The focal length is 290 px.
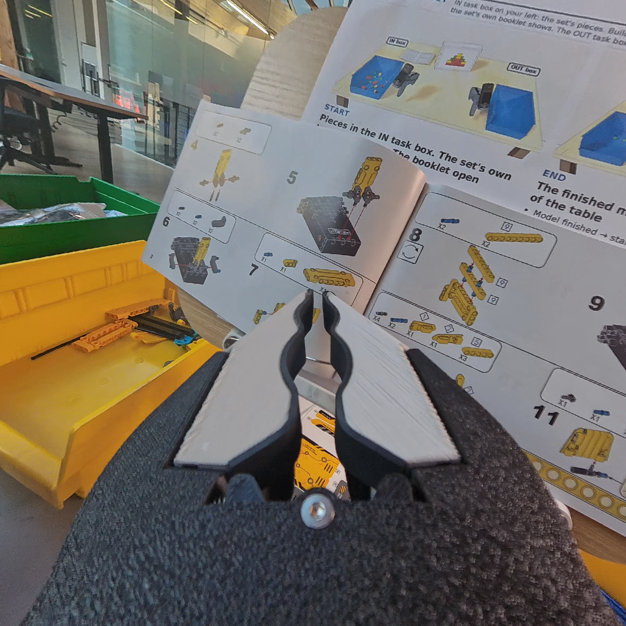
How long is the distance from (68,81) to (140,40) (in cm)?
151.4

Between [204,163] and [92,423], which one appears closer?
[92,423]

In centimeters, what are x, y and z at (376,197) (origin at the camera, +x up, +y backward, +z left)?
(6.1, -15.9, -3.4)

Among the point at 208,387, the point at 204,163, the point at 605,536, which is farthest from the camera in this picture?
the point at 204,163

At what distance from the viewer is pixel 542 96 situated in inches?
6.21

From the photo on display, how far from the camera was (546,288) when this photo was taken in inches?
5.84

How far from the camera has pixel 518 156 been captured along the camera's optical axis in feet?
0.519

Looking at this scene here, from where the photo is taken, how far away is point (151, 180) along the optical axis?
3.981 m

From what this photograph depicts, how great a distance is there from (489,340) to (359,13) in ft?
0.701

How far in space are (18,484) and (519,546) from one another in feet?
1.100

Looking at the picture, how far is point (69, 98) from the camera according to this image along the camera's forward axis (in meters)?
2.359

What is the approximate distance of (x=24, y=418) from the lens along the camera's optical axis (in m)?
0.271

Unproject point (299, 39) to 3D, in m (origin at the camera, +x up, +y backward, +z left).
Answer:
(0.180, -0.201, 0.008)

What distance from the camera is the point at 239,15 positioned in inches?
152.02

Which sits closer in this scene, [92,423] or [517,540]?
[517,540]

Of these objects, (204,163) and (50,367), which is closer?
(204,163)

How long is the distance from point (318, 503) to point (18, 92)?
3.877m

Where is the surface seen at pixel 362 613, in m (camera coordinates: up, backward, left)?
(-0.042, -0.039, -0.007)

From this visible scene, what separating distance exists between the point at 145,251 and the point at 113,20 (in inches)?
262.64

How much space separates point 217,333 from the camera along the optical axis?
0.209 m

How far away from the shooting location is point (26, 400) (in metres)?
0.285

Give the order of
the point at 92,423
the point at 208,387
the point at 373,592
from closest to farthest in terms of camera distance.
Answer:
the point at 373,592
the point at 208,387
the point at 92,423

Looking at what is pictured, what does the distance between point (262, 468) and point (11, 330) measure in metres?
0.388
